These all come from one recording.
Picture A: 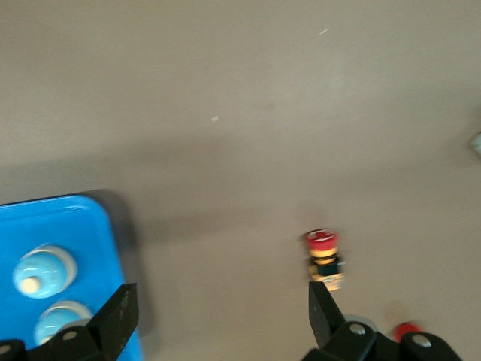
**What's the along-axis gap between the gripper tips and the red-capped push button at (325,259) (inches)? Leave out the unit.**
8.1

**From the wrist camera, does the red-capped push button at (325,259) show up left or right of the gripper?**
right

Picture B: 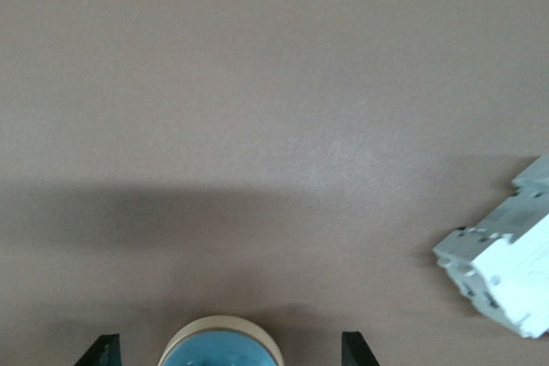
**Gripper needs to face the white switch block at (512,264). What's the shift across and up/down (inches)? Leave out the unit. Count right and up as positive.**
[4.5, 1.4]

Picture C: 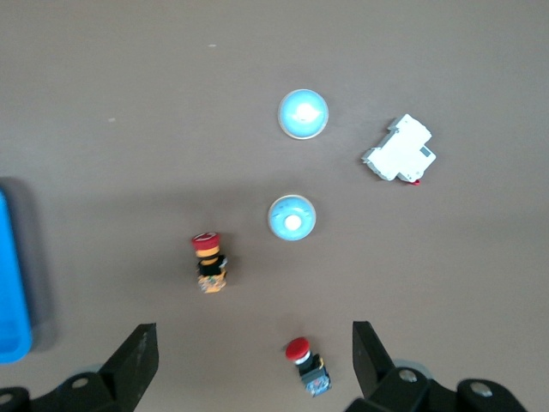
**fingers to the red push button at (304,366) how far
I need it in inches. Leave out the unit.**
14.0

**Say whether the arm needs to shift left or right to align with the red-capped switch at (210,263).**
left

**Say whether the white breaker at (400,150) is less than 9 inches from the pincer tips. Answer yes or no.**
No.

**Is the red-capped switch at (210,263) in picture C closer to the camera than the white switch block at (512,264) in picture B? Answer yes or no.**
No.

